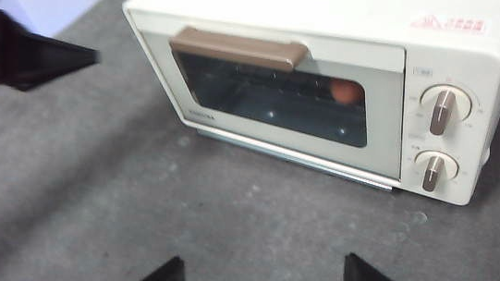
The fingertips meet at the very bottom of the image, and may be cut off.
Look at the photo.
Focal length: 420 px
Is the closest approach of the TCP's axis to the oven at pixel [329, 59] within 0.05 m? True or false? False.
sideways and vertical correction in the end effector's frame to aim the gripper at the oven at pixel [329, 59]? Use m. The gripper should go 0.054 m to the right and 0.032 m up.
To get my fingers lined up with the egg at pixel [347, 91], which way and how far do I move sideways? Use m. It's 0.077 m to the right.
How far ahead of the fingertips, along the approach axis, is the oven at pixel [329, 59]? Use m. 0.247 m ahead.
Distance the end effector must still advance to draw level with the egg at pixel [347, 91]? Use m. Something like 0.278 m.
